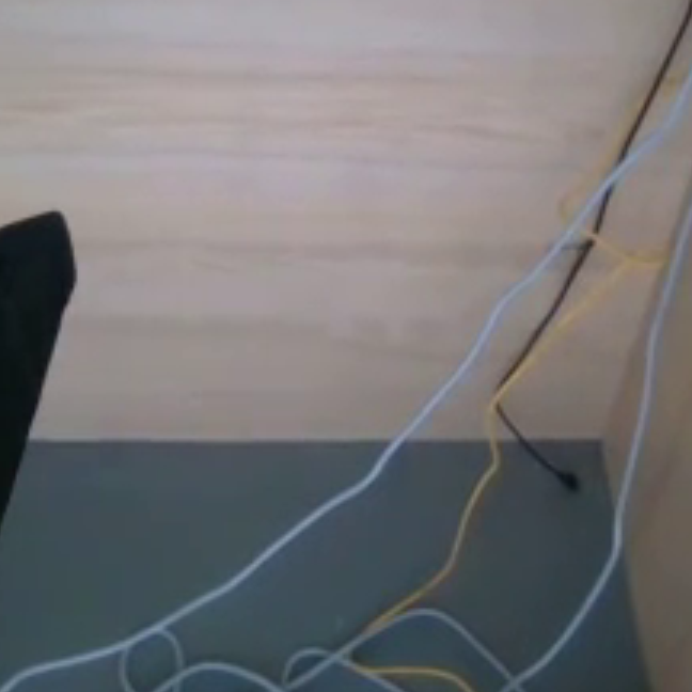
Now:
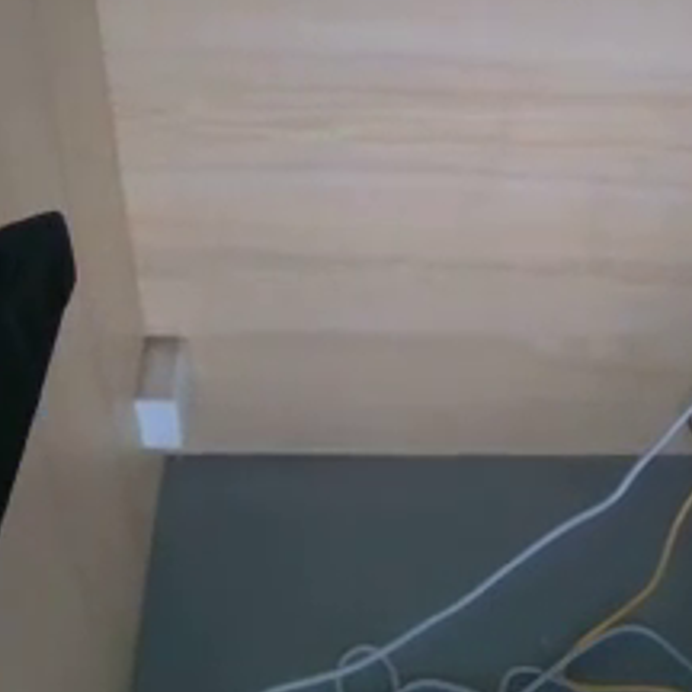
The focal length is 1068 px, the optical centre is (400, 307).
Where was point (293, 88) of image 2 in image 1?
[25, 65]
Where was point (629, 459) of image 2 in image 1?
[449, 445]
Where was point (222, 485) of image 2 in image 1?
[38, 463]
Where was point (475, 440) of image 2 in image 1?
[292, 423]
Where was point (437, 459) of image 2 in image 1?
[255, 442]
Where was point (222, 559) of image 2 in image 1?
[28, 534]
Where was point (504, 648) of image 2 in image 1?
[295, 627]
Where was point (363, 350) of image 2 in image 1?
[157, 330]
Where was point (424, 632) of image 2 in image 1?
[217, 610]
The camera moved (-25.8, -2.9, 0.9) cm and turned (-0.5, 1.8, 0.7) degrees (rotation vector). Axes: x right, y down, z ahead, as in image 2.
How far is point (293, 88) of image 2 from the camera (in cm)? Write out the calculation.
Same point in image 1: (25, 65)
Lens distortion: small
Without the rotation = (25, 65) rotated by (0.5, -1.8, -0.7) degrees = (-17, 57)
Parallax in x = -17 - 293 = -310 px
Pixels from centre = -17 - 400 = -417 px
Depth = (focal length * move right - pixels from centre * move ahead) / parallax = (1068 * (-25.8) - (-417) * 0.9) / (-310) = (-27554.4 - (-375.3)) / (-310) = -27179.1 / (-310) = 87.7 cm
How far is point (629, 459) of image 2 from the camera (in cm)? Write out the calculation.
Same point in image 1: (449, 445)
Lens distortion: small
Without the rotation = (449, 445) rotated by (0.5, -1.8, -0.7) degrees = (417, 435)
Parallax in x = 417 - 629 = -212 px
Pixels from centre = 417 - 400 = 17 px
Depth = (focal length * move right - pixels from centre * move ahead) / parallax = (1068 * (-25.8) - 17 * 0.9) / (-212) = (-27554.4 - 15.3) / (-212) = -27569.7 / (-212) = 130.0 cm
